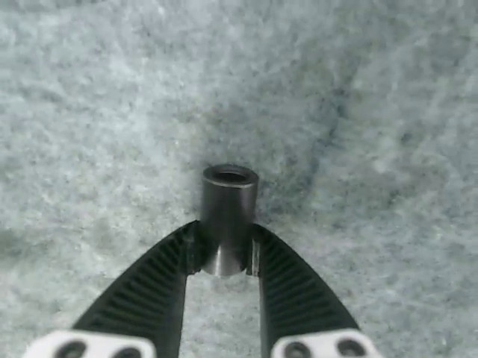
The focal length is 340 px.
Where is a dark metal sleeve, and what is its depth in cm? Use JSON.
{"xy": [229, 186], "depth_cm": 10.2}
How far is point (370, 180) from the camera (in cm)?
11.8
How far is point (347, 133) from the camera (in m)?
0.113
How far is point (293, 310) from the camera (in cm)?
8.7
